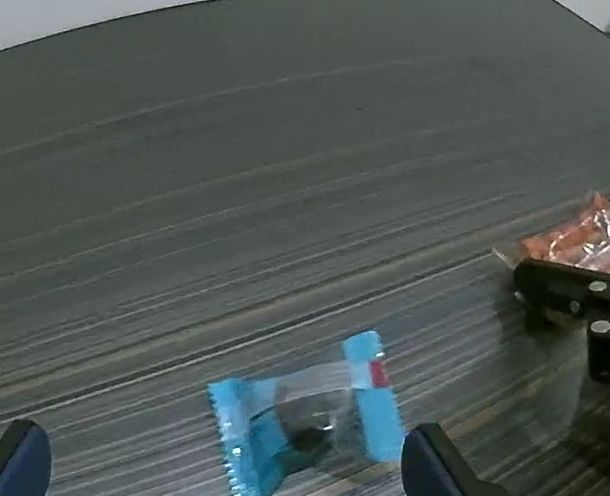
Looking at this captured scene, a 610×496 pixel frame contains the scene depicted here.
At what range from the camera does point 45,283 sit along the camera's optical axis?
206 mm

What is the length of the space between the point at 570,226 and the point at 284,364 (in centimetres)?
14.9

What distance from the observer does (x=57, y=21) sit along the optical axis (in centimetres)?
35.4

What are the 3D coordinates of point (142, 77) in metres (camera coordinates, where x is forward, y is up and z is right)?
(0.323, 0.113, -0.102)

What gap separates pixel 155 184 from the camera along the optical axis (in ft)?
0.827

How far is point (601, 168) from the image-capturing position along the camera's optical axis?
0.306 m

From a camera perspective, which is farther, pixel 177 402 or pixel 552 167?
pixel 552 167

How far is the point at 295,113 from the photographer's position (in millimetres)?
303

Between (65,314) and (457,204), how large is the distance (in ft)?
0.629

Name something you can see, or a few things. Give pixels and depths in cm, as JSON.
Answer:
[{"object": "dark striped table", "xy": [136, 218], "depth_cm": 23.6}, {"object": "small blue snack packet", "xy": [301, 424], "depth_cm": 15.7}]

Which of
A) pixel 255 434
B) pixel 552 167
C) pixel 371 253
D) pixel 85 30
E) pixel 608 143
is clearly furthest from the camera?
pixel 85 30

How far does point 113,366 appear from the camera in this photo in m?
0.184

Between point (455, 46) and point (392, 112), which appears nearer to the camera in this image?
point (392, 112)

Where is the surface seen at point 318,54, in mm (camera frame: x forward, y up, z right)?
(356, 135, 12)

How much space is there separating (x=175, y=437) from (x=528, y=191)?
22.3 centimetres

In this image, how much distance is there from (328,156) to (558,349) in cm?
15.0

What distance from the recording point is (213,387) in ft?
0.562

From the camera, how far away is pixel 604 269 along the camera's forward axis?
0.211 m
